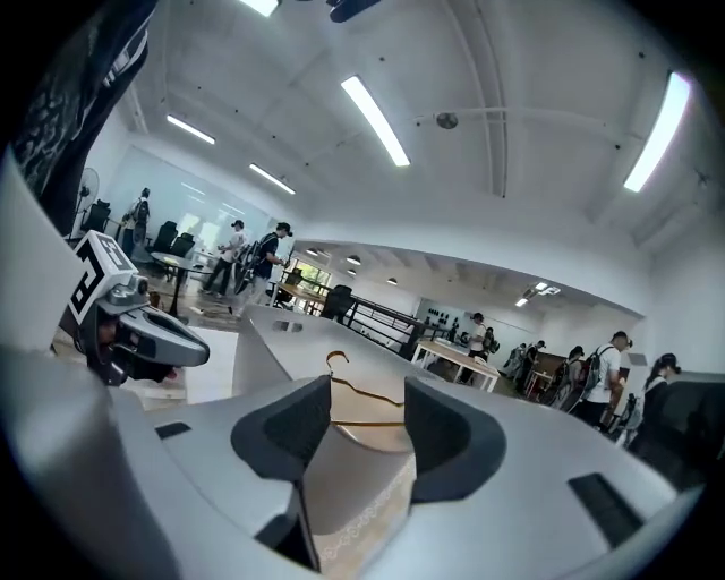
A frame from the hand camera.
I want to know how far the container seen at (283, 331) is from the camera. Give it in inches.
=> 12 in.
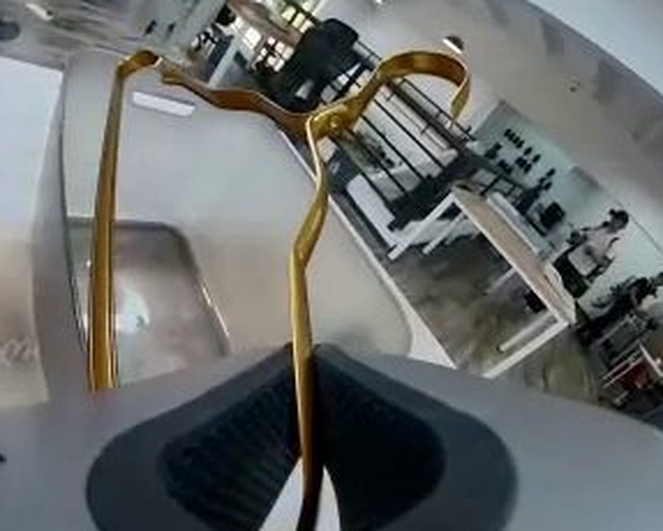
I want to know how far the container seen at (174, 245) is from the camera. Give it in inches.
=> 19 in.
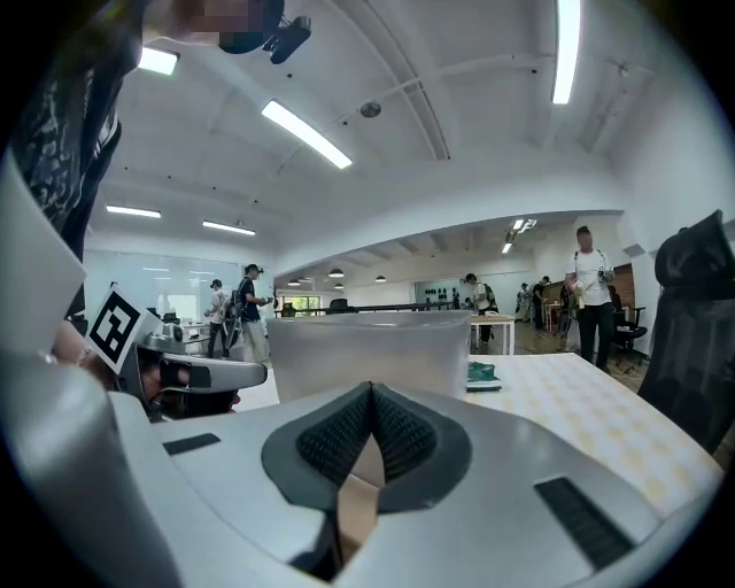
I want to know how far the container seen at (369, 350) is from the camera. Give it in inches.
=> 7 in.
